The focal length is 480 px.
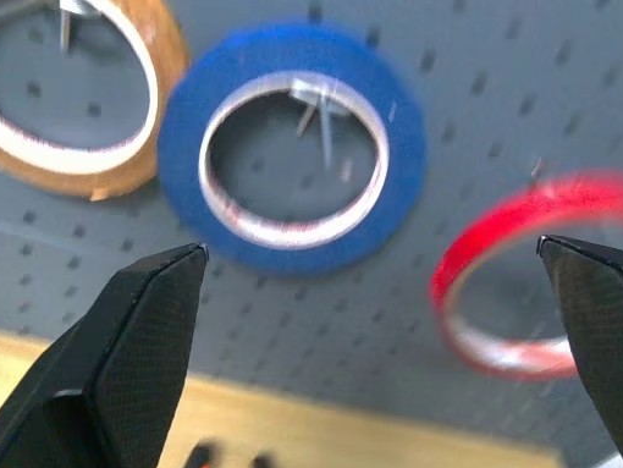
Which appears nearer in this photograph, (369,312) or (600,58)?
(600,58)

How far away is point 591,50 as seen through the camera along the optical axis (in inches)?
7.21

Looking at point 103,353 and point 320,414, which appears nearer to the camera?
point 103,353

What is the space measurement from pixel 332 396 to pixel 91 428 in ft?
0.857

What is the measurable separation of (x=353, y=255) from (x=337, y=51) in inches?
4.00

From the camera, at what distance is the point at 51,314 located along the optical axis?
292 millimetres

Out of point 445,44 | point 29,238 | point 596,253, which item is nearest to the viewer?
point 596,253

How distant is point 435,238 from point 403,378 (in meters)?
0.135

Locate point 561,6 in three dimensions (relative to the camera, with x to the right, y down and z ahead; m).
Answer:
(0.094, -0.085, 0.173)

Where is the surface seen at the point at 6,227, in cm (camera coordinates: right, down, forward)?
(-15.9, -0.3, 25.7)

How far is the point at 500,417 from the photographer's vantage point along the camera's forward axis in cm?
33.3

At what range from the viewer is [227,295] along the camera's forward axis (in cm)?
27.7

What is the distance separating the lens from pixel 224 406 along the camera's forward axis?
301mm

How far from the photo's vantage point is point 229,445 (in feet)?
0.977

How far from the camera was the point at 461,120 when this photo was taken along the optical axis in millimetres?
199

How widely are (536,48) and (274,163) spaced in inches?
4.55

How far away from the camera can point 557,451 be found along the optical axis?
1.200 ft

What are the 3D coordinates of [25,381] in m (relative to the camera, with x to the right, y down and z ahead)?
(-0.037, 0.019, 0.064)

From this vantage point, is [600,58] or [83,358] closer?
[83,358]

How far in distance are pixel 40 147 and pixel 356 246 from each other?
0.485 feet

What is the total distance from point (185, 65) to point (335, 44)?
58 millimetres

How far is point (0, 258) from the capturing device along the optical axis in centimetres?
27.4

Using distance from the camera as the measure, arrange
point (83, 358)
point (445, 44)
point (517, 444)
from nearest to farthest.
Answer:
1. point (83, 358)
2. point (445, 44)
3. point (517, 444)
